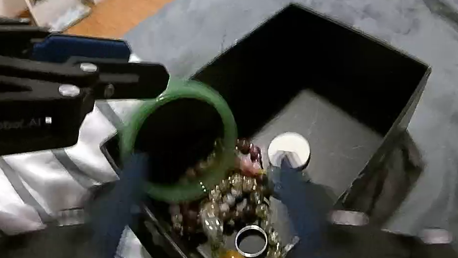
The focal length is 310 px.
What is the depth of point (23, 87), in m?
0.087
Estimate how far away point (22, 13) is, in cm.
201.1
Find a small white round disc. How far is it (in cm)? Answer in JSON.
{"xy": [289, 145], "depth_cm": 21.1}
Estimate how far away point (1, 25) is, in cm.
13.0
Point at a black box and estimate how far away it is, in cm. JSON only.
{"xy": [305, 74], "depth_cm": 24.7}
